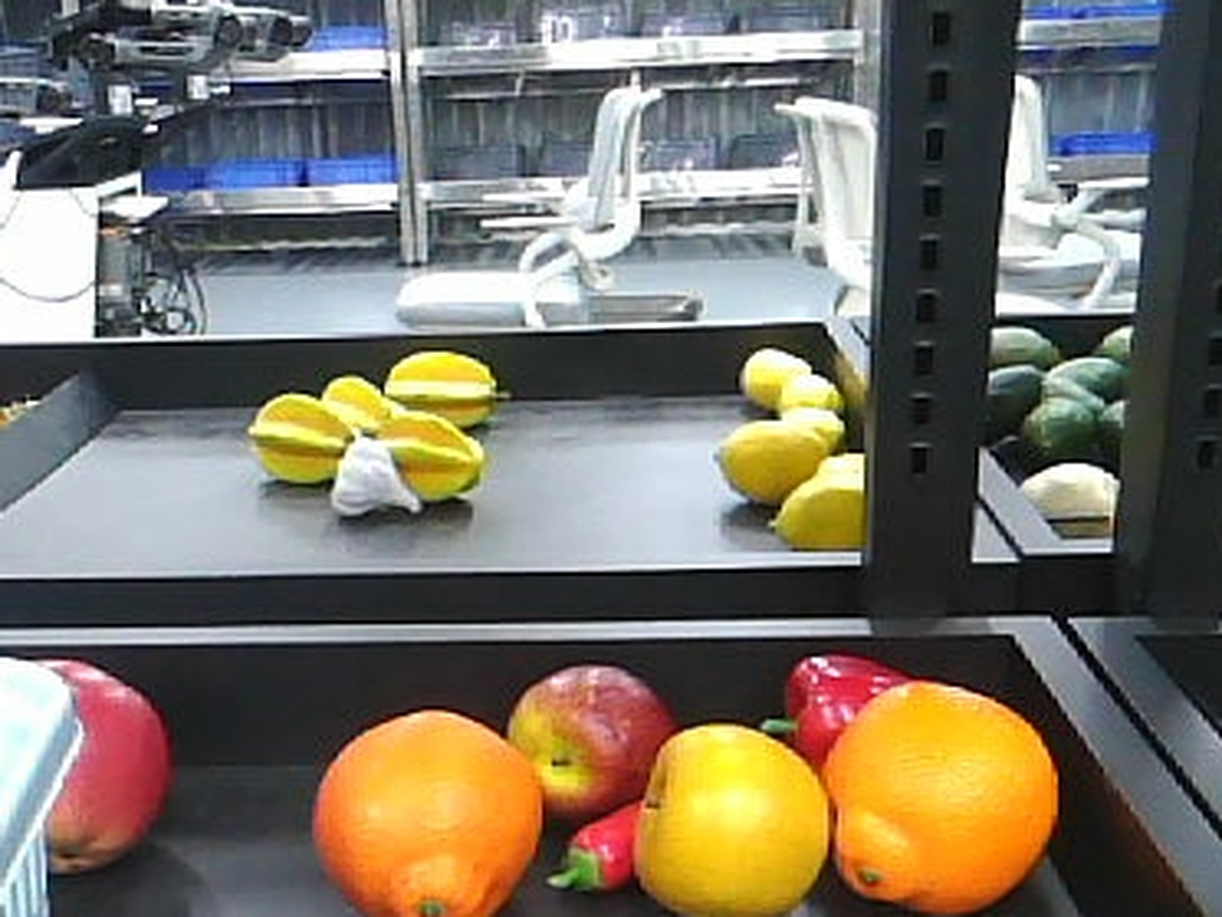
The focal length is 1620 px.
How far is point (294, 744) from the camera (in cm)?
84.9
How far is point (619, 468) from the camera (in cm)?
135.6
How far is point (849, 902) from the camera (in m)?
0.700
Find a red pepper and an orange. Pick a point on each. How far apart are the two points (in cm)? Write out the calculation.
Red pepper: at (599, 859), depth ≈ 70.3 cm
Orange: at (428, 820), depth ≈ 65.3 cm
Difference across the image ≈ 7.5 cm
Depth difference = 70.3 − 65.3 = 5.0 cm
Distance = √(difference across the image² + depth difference²) = √(7.5² + 5.0²) = 9.0 cm
